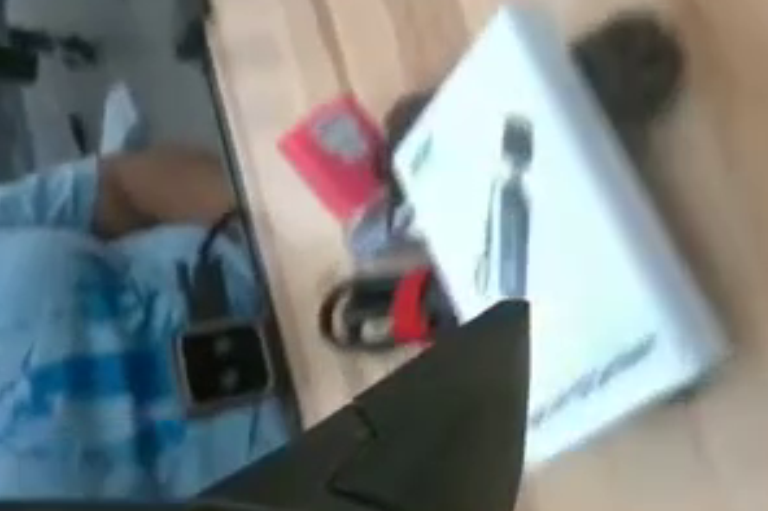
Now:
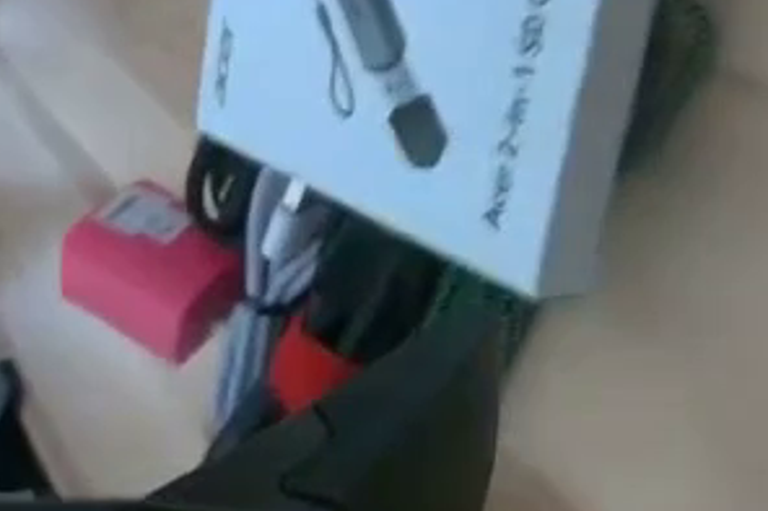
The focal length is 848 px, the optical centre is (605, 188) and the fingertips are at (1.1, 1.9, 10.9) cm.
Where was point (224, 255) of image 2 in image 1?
[383, 185]
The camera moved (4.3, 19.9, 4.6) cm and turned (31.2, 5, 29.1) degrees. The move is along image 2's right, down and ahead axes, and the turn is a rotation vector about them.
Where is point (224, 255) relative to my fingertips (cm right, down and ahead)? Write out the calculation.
Same point in image 1: (383, 185)
Lens distortion: small
Corrected for the turn = (383, 185) rotated by (-31.2, -5, -29.1) degrees = (417, 853)
Parallax in y = 853 - 255 = 598 px
Pixels from centre = 853 - 188 = 665 px
Depth = (focal length * move down - pixels from centre * move ahead) / parallax = (848 * 19.9 - 665 * 4.6) / 598 = (16875.2 - 3059) / 598 = 13816.2 / 598 = 23.1 cm
Right of the camera = (x - centre x) * depth / focal length = (224 - 605) * 23.1 / 848 = -10.4 cm
Down from the camera = (y - centre y) * depth / focal length = (255 - 188) * 23.1 / 848 = 1.8 cm
Offset = (right, down, depth) - fingertips = (-10.4, 1.8, 23.1) - (1.1, 1.9, 10.9) = (-11.5, -0.1, 12.2) cm
Between the fingers? no
